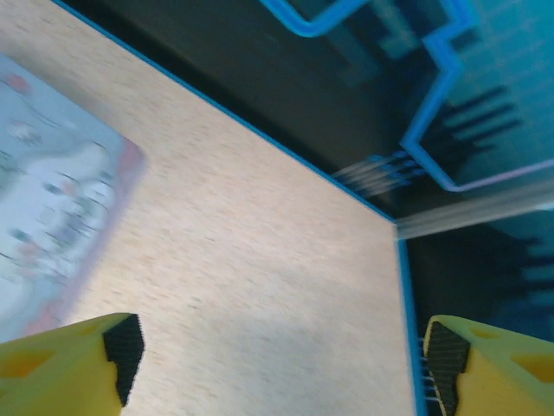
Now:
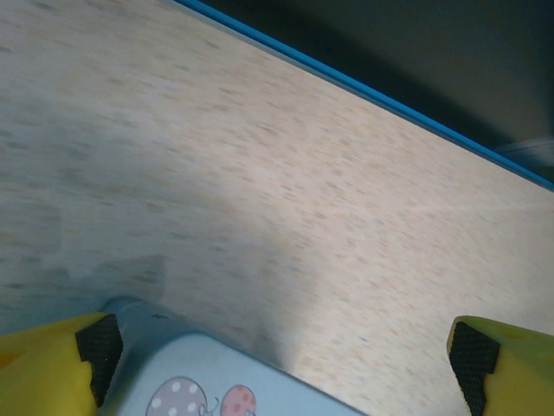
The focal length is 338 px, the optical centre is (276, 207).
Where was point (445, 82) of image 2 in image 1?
[273, 112]
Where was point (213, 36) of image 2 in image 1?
[127, 55]
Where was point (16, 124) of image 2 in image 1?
[22, 57]
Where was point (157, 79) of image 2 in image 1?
[94, 63]
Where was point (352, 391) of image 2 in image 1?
[199, 267]
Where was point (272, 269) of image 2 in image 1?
[147, 170]
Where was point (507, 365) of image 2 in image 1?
on the gripper
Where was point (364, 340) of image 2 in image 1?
[211, 240]
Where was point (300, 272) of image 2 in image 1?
[166, 180]
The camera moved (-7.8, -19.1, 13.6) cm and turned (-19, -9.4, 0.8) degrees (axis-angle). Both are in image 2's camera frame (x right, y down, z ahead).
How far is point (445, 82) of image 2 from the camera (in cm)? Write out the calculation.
In image 1: (273, 112)
Lens distortion: small
Corrected for the turn = (273, 112) rotated by (19, 9.4, -0.8) degrees = (331, -30)
Parallax in x = 331 − 445 = -114 px
Pixels from centre = 331 − 276 = 55 px
Depth = (focal length × move right − pixels from centre × move ahead) / parallax = (338 × (-7.8) − 55 × 13.6) / (-114) = (-2636.4 − 748) / (-114) = -3384.4 / (-114) = 29.7 cm
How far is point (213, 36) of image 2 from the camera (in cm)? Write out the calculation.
In image 1: (127, 55)
Lens distortion: small
Corrected for the turn = (127, 55) rotated by (19, 9.4, -0.8) degrees = (160, -91)
Parallax in y = -91 − 36 = -127 px
Pixels from centre = -91 − 207 = -298 px
Depth = (focal length × move down − pixels from centre × move ahead) / parallax = (338 × (-19.1) − (-298) × 13.6) / (-127) = (-6455.8 − (-4052.8)) / (-127) = -2403 / (-127) = 18.9 cm
